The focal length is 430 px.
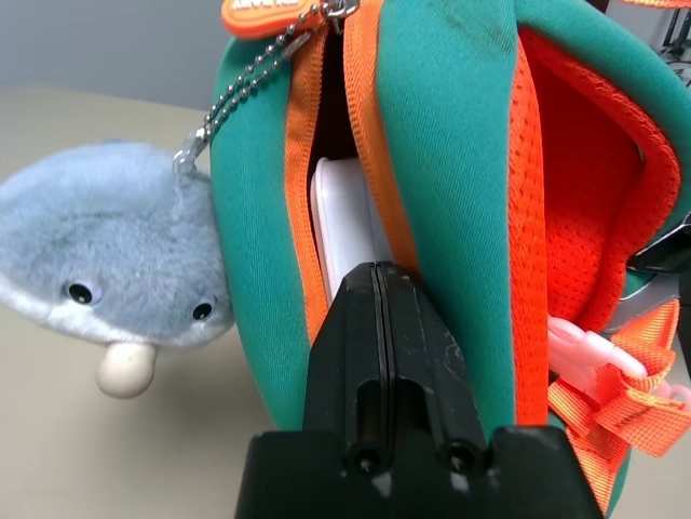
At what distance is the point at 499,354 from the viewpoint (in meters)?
0.11

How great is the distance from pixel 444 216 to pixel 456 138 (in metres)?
0.02

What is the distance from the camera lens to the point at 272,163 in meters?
0.12

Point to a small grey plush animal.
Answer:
[102,266]

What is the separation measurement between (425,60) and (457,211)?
3.8 cm

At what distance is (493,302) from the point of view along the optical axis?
0.10 meters

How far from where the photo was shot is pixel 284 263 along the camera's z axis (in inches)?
4.69

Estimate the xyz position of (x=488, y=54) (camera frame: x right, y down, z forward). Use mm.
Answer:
(35, -51, 104)

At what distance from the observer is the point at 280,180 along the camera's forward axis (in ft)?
0.40

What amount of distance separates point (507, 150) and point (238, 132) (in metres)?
0.07

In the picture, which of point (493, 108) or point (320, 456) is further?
point (493, 108)

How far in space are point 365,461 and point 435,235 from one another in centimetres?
6.2

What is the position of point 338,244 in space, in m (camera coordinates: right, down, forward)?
(-0.002, -0.005, 0.124)

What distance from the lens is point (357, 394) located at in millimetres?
74

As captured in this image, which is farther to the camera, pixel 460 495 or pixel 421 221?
pixel 421 221

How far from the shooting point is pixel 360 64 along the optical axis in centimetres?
10.9

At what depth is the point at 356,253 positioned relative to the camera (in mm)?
124
